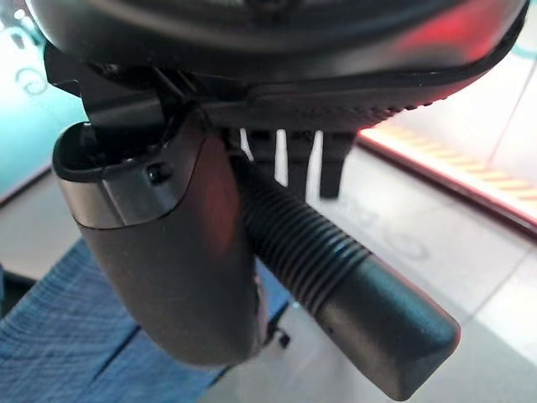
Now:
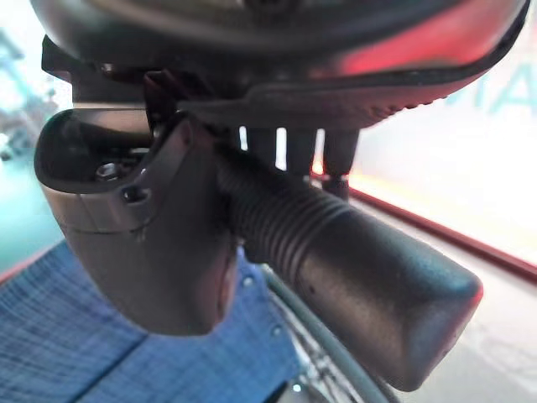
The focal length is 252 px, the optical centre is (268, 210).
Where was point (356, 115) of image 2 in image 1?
on the gripper
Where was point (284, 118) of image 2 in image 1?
on the gripper
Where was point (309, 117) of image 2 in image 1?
on the gripper
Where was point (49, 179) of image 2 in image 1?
on the gripper
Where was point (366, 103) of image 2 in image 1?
on the gripper
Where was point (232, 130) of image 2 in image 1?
on the gripper
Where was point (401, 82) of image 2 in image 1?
on the gripper
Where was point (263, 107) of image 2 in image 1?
on the gripper
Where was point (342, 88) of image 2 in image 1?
on the gripper
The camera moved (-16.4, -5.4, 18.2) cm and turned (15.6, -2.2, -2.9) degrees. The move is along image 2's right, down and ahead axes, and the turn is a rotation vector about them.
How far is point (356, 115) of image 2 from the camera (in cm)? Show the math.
In image 1: it moves with the camera, so can't triangulate
Depth ≈ 7.0 cm
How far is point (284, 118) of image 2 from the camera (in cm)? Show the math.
In image 1: it moves with the camera, so can't triangulate
Depth ≈ 7.1 cm
